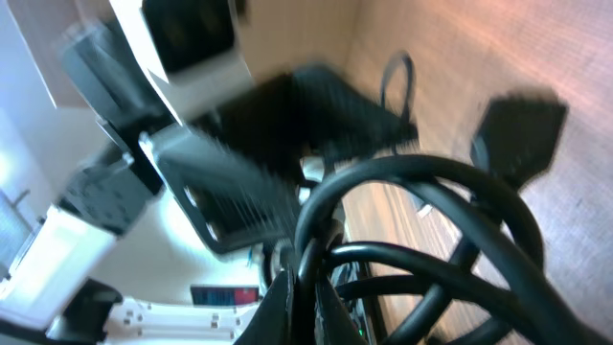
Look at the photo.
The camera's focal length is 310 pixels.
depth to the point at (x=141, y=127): 9in
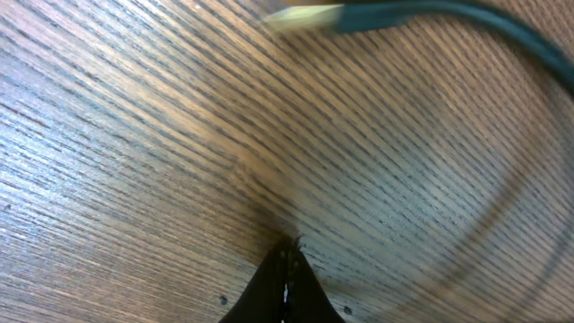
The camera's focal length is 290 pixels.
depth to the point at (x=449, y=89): 3in
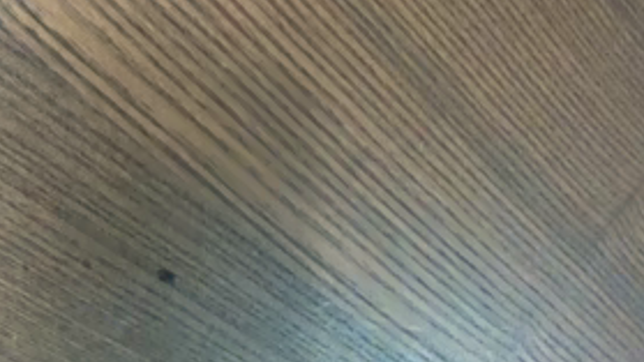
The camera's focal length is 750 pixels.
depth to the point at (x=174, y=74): 6in
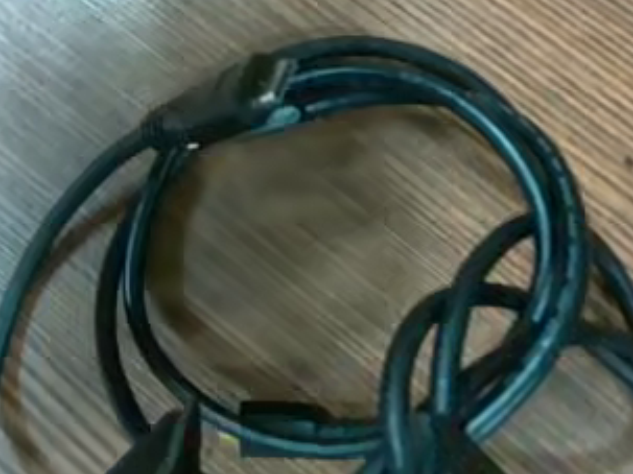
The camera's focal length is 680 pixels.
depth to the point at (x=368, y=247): 7in
